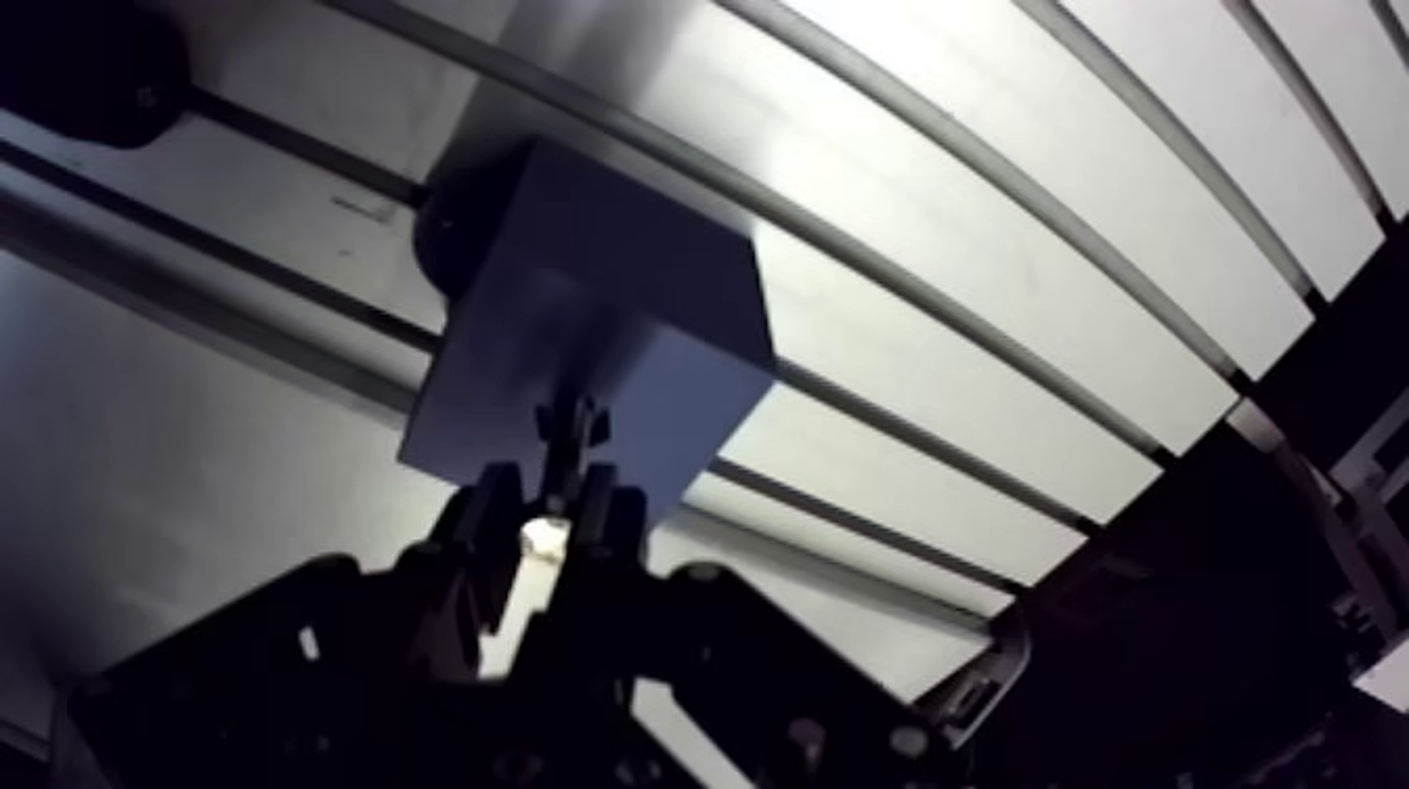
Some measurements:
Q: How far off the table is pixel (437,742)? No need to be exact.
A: About 18 cm
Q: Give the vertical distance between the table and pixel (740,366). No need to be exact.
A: About 7 cm
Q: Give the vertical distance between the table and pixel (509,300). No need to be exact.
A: About 7 cm
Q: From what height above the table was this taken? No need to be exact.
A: About 22 cm
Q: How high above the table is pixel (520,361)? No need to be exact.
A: About 7 cm
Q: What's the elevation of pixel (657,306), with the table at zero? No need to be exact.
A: About 6 cm
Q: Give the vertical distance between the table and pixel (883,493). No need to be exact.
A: About 0 cm
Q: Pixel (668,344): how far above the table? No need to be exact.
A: About 7 cm
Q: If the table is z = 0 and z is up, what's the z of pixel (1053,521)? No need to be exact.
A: About 0 cm
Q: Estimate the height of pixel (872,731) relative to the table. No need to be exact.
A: About 18 cm
